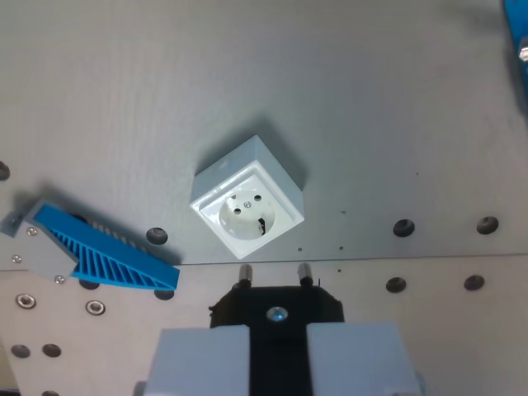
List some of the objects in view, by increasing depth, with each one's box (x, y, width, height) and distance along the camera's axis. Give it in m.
1. white power socket: [191, 135, 113, 124]; 0.369 m
2. blue plastic part: [34, 205, 145, 85]; 0.400 m

